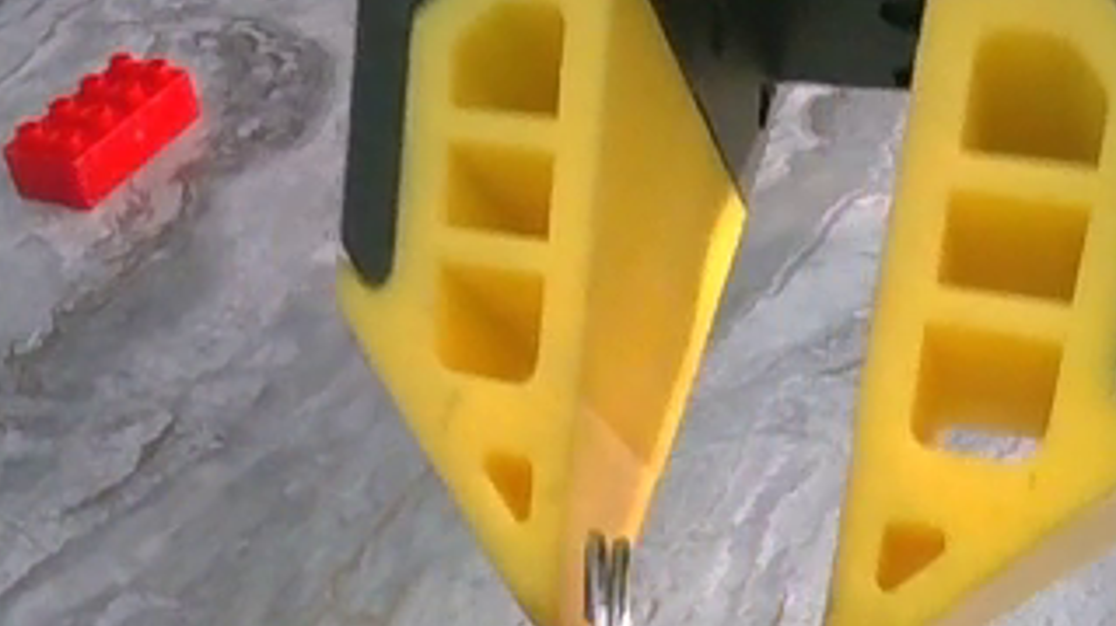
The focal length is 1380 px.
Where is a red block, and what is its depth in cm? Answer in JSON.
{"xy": [134, 106], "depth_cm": 47.0}
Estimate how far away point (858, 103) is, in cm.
47.1
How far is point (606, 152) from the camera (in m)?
0.12
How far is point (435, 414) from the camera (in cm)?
12.4
